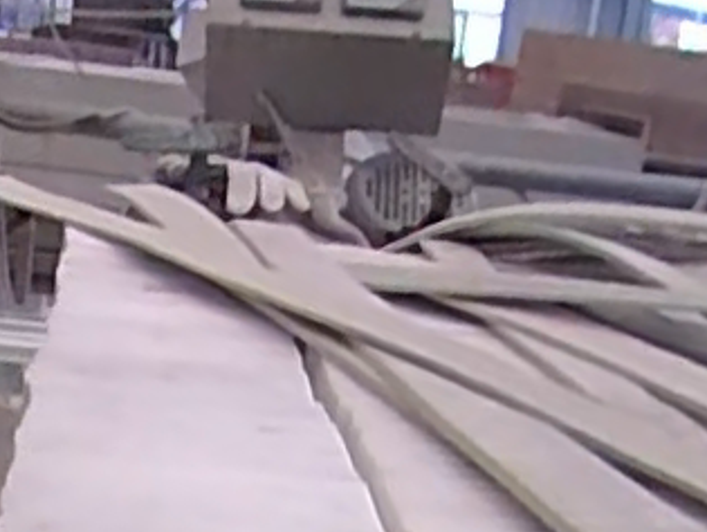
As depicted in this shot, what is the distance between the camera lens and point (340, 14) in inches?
52.88

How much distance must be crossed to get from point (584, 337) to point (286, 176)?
2.397ft

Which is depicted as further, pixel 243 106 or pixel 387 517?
pixel 243 106

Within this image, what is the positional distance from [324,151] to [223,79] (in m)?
0.13

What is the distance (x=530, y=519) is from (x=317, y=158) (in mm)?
1054

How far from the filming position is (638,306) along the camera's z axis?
0.64 metres

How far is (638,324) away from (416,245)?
172 mm

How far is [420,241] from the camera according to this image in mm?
764

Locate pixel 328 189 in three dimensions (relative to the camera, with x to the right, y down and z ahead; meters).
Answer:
(-0.026, -0.078, 1.373)

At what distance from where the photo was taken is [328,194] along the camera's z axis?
4.470ft

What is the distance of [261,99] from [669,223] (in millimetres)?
703

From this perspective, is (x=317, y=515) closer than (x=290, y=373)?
Yes

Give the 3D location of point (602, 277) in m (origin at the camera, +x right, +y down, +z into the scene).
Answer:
(0.124, 0.006, 0.680)

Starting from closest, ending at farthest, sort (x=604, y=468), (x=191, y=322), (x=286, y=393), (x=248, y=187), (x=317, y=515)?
(x=317, y=515) → (x=604, y=468) → (x=286, y=393) → (x=191, y=322) → (x=248, y=187)

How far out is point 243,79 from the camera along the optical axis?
138.6 cm

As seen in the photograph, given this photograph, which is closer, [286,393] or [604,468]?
[604,468]

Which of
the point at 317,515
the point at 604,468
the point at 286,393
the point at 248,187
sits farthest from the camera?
the point at 248,187

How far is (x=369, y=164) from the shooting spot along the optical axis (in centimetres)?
147.6

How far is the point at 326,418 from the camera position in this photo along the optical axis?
45.8 cm

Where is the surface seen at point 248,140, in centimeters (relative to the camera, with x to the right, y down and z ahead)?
(-11.2, -13.3, 142.0)

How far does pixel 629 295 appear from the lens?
0.65m

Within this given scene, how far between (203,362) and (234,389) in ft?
0.12

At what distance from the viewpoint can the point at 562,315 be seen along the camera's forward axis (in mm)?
650
